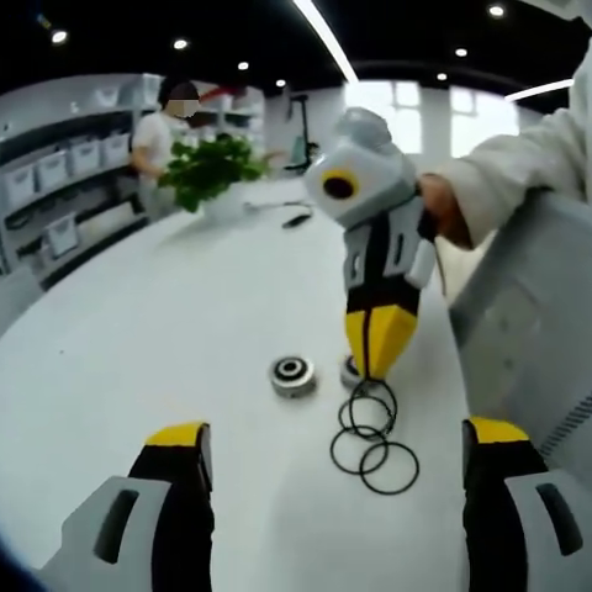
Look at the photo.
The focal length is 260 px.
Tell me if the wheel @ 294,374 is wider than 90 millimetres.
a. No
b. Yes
a. No
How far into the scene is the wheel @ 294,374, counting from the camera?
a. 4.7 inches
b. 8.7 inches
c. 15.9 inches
b. 8.7 inches
